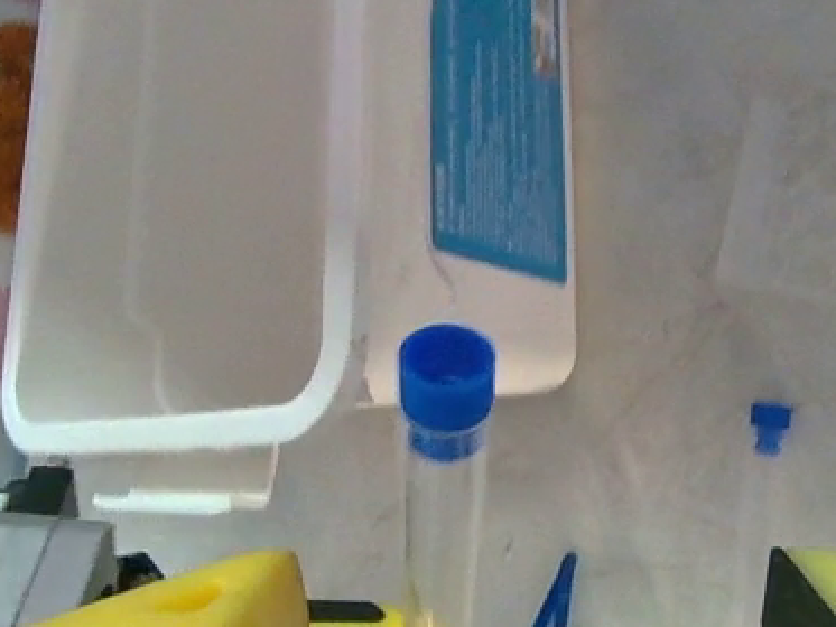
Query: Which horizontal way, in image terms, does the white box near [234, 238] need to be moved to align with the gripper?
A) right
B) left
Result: A
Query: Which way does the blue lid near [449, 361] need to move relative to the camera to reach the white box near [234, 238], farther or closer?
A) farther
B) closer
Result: A
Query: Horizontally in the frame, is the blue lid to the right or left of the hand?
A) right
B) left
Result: B
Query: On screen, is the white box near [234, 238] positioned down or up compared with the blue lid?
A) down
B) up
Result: B
